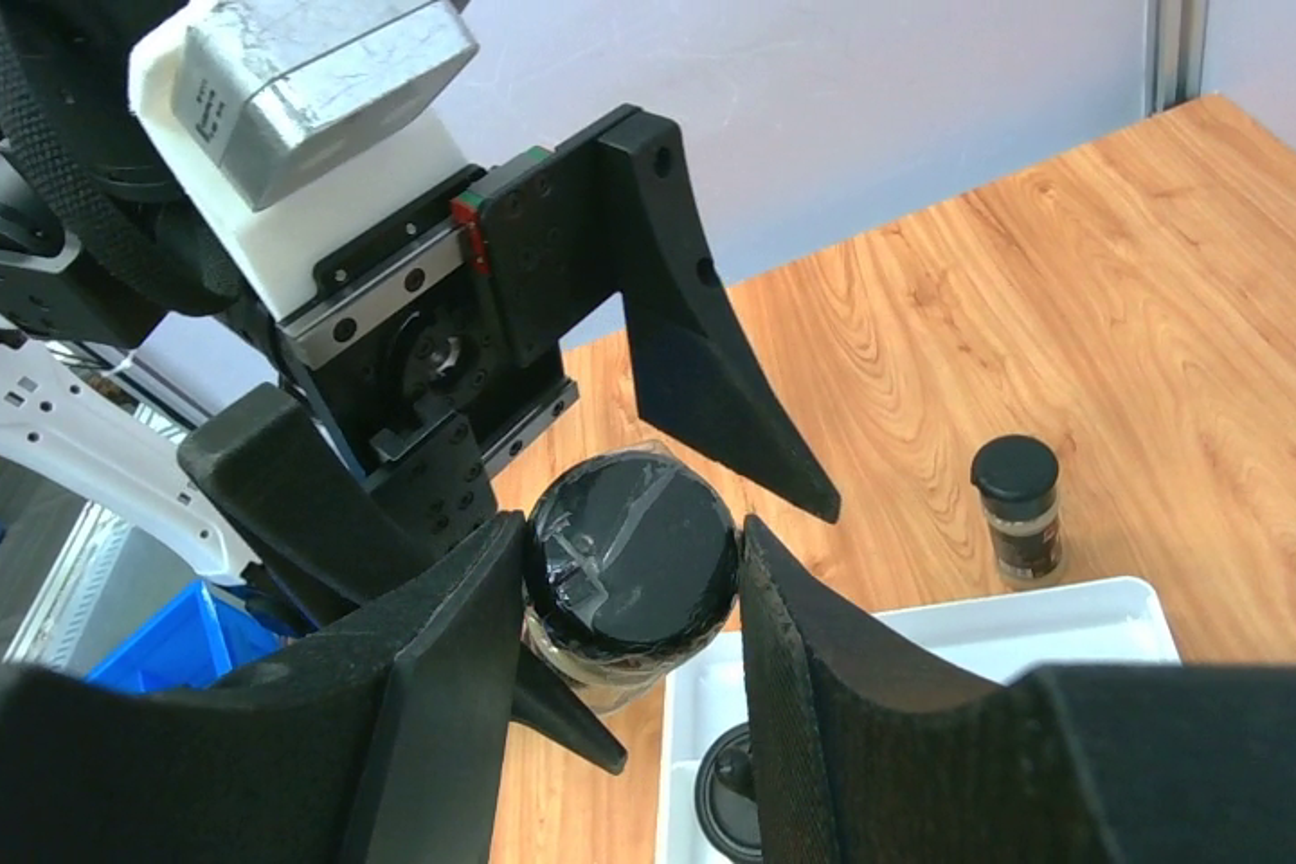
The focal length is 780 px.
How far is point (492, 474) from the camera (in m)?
0.240
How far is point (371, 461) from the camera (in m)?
0.201
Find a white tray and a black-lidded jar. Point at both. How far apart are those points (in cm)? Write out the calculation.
White tray: at (1095, 620), depth ≈ 42.1 cm
Black-lidded jar: at (1014, 468), depth ≈ 38.9 cm
Gap in the image plane ≈ 10.4 cm
Depth gap = 42.1 − 38.9 = 3.2 cm
Total distance = √(gap in the image plane² + depth gap²) = √(10.4² + 3.2²) = 10.9 cm
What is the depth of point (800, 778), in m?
0.073
